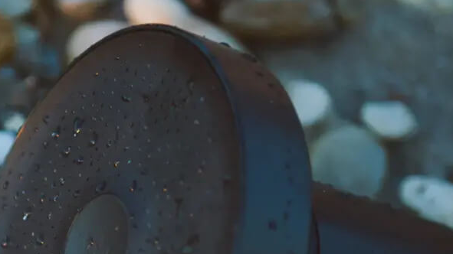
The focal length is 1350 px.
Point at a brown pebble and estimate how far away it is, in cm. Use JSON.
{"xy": [280, 18], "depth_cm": 25.3}
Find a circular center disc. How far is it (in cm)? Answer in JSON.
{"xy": [95, 249], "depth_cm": 17.5}
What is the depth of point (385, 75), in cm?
25.5
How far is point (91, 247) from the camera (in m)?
0.175
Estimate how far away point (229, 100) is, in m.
0.163
